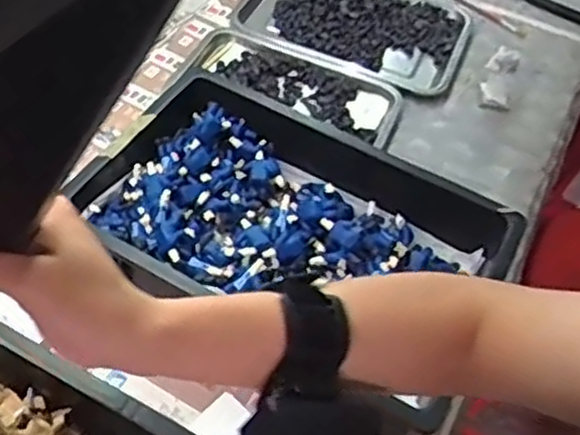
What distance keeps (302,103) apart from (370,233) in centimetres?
30.3

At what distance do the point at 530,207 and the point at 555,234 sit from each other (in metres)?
0.328

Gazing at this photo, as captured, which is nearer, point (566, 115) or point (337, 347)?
point (337, 347)

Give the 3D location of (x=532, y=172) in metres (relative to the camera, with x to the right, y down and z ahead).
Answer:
(0.340, -0.065, 1.124)

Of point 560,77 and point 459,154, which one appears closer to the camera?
point 459,154

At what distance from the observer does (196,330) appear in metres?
0.359

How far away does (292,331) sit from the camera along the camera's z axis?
0.389m

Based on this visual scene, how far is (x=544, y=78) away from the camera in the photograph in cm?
128.8

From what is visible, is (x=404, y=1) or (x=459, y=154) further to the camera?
(x=404, y=1)

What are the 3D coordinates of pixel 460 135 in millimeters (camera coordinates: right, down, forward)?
(252, -123, 1166)

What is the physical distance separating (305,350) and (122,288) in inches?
4.06

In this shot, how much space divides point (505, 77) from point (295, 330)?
35.88 inches

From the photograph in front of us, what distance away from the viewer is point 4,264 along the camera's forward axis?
32.1cm

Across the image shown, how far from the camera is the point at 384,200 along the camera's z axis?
3.183 feet

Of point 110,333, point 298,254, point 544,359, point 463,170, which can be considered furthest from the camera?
point 463,170

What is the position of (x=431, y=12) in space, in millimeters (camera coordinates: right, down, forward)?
(245, -361, 1359)

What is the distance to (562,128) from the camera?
46.13 inches

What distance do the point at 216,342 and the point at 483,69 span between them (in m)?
0.919

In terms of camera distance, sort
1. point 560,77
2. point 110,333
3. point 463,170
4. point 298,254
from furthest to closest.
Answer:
point 560,77, point 463,170, point 298,254, point 110,333

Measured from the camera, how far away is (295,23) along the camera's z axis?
126.4cm

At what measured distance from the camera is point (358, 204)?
3.272 feet

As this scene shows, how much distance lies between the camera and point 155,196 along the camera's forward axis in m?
0.873

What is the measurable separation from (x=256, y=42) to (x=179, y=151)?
0.337 metres
